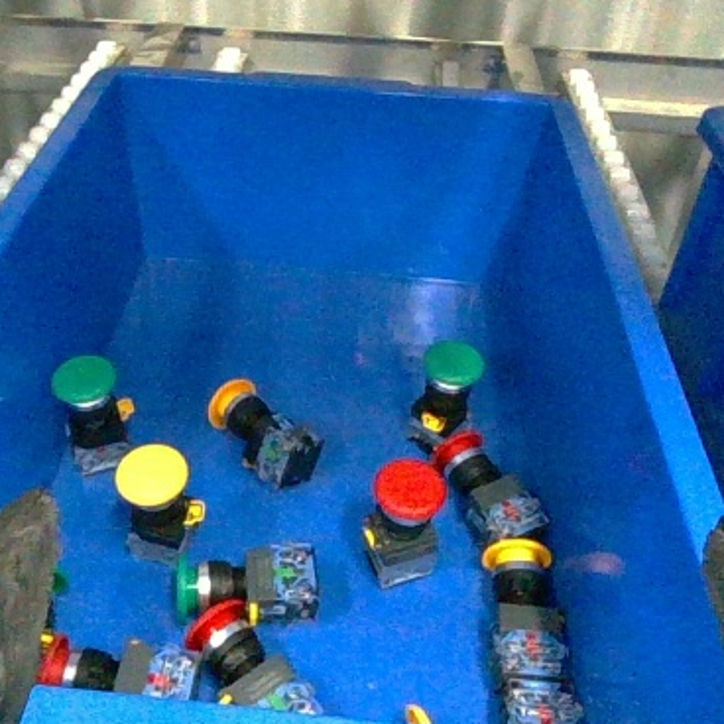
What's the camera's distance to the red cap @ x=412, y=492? Estimated at 43 centimetres.
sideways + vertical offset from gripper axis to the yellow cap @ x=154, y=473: You'd move 9 centimetres to the left and 20 centimetres down.
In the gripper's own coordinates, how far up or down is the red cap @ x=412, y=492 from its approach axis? In the tool frame, the vertical correction needed to align with the red cap @ x=412, y=492 is 21 centimetres down.
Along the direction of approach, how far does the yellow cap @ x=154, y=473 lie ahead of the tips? That'd be 27 centimetres.
